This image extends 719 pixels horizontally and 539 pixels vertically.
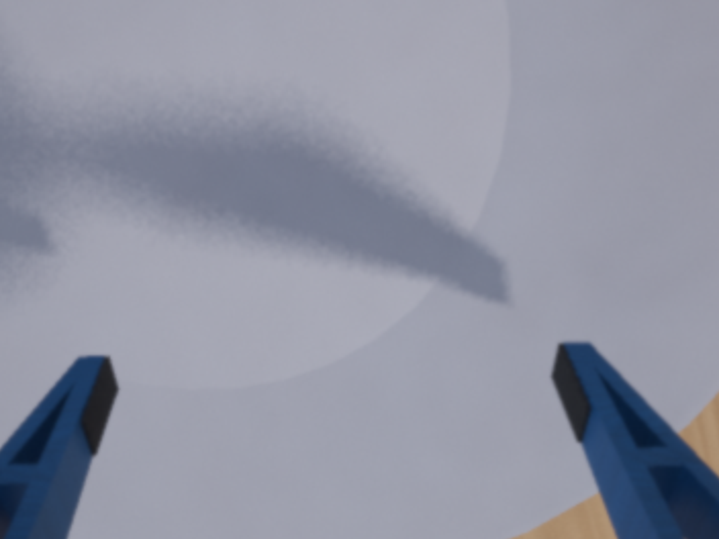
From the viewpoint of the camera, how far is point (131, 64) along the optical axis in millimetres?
130

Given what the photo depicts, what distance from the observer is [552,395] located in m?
0.15

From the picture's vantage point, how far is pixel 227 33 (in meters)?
0.12

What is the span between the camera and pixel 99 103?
0.14 m

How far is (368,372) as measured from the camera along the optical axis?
0.525 feet

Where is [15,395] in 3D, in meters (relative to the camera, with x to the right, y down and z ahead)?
(-0.091, 0.033, 0.172)

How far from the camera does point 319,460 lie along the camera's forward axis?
0.17 meters

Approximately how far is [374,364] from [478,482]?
37 mm

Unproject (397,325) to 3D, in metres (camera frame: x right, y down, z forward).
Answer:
(0.009, 0.013, 0.155)

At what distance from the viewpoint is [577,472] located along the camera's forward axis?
15.2 cm

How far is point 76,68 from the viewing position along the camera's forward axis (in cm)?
13.1
